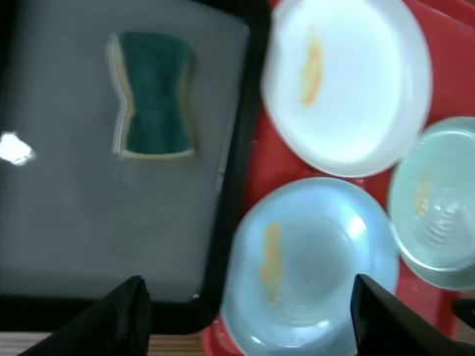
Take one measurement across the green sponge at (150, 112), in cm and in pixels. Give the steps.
Physical span ≈ 8.9 cm
Edge pixels: (150, 32), (151, 157)
Span in pixels = √((151 − 150)² + (157 − 32)²) = 125 px
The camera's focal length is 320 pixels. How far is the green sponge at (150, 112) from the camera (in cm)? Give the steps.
Distance from the camera = focal length × physical span / span in pixels = 320 × 8.9 / 125 = 22.8 cm
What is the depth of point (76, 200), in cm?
24.5
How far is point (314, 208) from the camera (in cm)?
30.8
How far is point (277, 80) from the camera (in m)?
0.287
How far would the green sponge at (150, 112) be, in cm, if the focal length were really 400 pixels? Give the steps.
Distance from the camera = focal length × physical span / span in pixels = 400 × 8.9 / 125 = 28.5 cm
